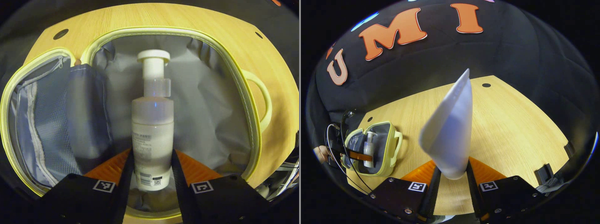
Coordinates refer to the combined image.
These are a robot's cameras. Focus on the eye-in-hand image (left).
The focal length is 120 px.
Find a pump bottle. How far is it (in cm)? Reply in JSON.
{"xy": [152, 131], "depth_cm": 10.6}
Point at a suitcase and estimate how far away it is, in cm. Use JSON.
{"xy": [252, 116], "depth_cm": 13.0}
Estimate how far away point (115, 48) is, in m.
0.18
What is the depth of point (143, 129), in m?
0.11
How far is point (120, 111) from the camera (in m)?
0.18
